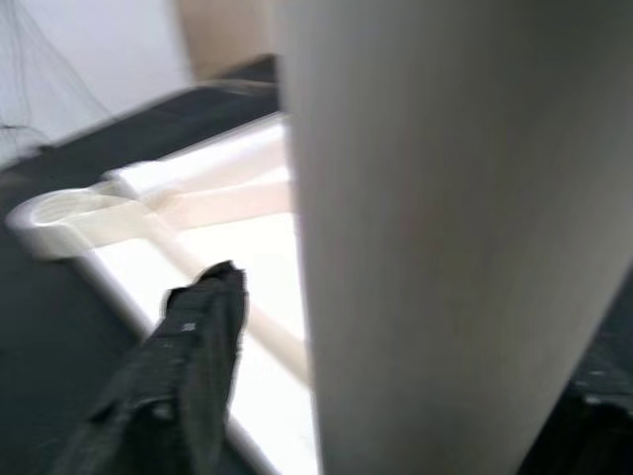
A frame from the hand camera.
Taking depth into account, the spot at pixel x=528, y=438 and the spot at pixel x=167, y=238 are 0.286 m apart.
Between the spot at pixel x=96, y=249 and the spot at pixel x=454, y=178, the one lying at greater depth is the spot at pixel x=96, y=249.
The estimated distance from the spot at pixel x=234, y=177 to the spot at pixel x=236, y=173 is 0.006 m.
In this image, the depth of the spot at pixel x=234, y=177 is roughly 0.364 m.
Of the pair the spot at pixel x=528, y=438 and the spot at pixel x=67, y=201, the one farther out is the spot at pixel x=67, y=201.
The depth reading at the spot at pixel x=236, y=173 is 0.367 m.
